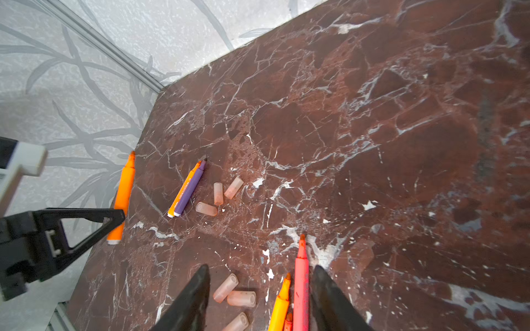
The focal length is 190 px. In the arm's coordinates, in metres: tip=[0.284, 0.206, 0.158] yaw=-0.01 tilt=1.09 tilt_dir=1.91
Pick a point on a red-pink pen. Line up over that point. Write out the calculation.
Red-pink pen: at (301, 283)
Where the gripper would land: (331, 276)
Gap right in the image ≈ -0.030 m
Gap up in the image ≈ -0.006 m
Image right, in the arm's axes = (cos(yaw), sin(yaw)) = (cos(-0.01), sin(-0.01)) = (1.000, -0.010)
Image up, in the arm's axes = (-sin(yaw), cos(yaw)) = (0.010, 1.000)
Move = gap right × image right + gap up × image up = -0.030 × (1.000, -0.010) + (-0.006) × (0.010, 1.000) = (-0.030, -0.006) m
Target = tip + move = (0.284, 0.206) + (-0.030, -0.006) = (0.254, 0.200) m
Distance to move = √((-0.030)² + (-0.006)²) = 0.031 m
Lined up already (within 0.02 m)? 0.031 ≥ 0.02, so no
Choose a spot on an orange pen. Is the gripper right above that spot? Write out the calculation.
Orange pen: at (281, 306)
Where the gripper would land: (331, 276)
Gap right in the image ≈ -0.057 m
Gap up in the image ≈ -0.027 m
Image right, in the arm's axes = (cos(yaw), sin(yaw)) = (cos(-0.01), sin(-0.01)) = (1.000, -0.010)
Image up, in the arm's axes = (-sin(yaw), cos(yaw)) = (0.010, 1.000)
Move = gap right × image right + gap up × image up = -0.057 × (1.000, -0.010) + (-0.027) × (0.010, 1.000) = (-0.057, -0.026) m
Target = tip + move = (0.284, 0.206) + (-0.057, -0.026) = (0.227, 0.180) m
Distance to move = √((-0.057)² + (-0.026)²) = 0.063 m
Lined up (within 0.02 m)? 0.063 ≥ 0.02, so no
